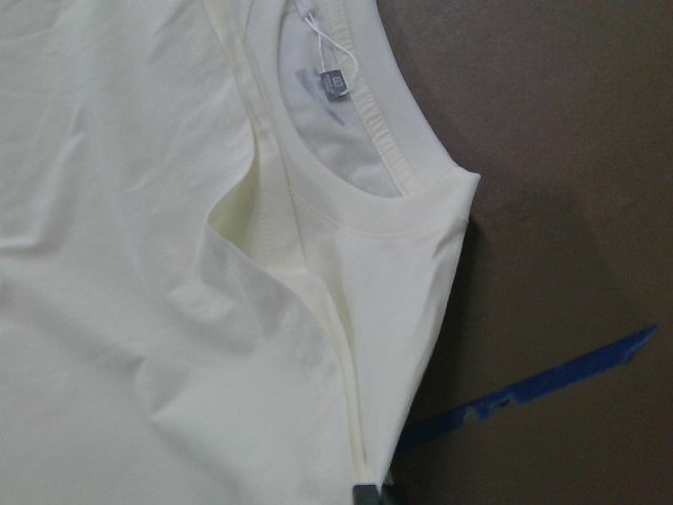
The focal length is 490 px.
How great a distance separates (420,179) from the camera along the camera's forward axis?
0.234 metres

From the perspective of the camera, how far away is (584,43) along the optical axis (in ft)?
0.747

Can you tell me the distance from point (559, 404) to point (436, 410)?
56 millimetres

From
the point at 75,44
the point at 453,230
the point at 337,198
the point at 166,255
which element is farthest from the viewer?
the point at 75,44

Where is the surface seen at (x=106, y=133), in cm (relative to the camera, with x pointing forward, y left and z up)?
(29.6, 14.1, 7.2)

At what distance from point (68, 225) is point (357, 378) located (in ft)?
0.689

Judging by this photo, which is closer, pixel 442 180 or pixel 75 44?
pixel 442 180

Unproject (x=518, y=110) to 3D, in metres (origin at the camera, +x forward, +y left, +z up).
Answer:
(0.234, -0.087, 0.067)

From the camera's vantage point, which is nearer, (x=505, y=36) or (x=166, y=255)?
(x=505, y=36)

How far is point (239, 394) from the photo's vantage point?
23.8 cm

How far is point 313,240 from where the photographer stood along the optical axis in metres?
0.240

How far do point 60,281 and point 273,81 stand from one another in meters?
0.176

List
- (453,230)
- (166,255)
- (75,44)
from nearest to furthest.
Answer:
(453,230), (166,255), (75,44)

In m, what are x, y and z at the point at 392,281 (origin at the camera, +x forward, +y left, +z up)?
(0.220, -0.025, -0.014)

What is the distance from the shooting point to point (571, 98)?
0.749 ft

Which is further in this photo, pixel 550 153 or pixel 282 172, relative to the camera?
pixel 282 172

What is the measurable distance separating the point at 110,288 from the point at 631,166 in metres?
0.281

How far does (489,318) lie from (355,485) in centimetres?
10.9

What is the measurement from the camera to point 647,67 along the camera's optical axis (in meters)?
0.220

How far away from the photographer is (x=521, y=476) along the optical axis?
0.228 metres

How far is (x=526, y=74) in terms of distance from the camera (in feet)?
0.768

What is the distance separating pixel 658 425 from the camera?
213 mm

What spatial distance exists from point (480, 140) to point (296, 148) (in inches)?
3.69
